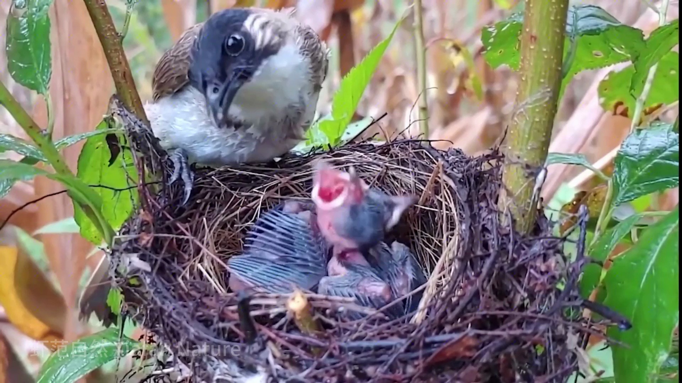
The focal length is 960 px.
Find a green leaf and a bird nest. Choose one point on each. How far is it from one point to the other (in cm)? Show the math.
Green leaf: at (579, 44), depth ~ 25.4 cm
Bird nest: at (268, 331), depth ~ 22.4 cm
Gap in the image plane ~ 10.8 cm
Depth gap = 25.4 - 22.4 = 3.0 cm
Total distance = sqrt(gap in the image plane**2 + depth gap**2) = sqrt(10.8**2 + 3.0**2) = 11.2 cm
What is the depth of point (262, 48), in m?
0.292
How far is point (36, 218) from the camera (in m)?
0.345
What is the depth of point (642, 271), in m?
0.199
